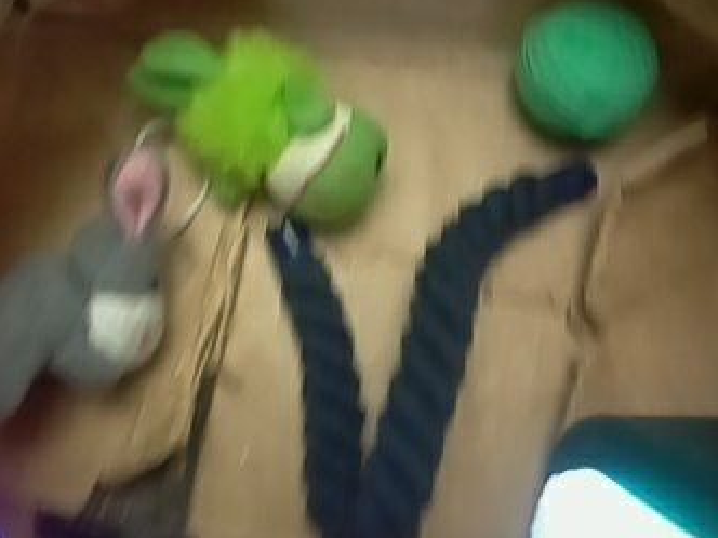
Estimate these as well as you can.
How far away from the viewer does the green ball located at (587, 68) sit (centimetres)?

about 21.5 cm

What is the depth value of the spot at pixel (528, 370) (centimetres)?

about 22.9 cm

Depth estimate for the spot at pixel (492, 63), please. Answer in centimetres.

about 24.4 cm

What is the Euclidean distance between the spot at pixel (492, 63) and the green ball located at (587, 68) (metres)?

about 0.038 m

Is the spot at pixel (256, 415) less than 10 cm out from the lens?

no

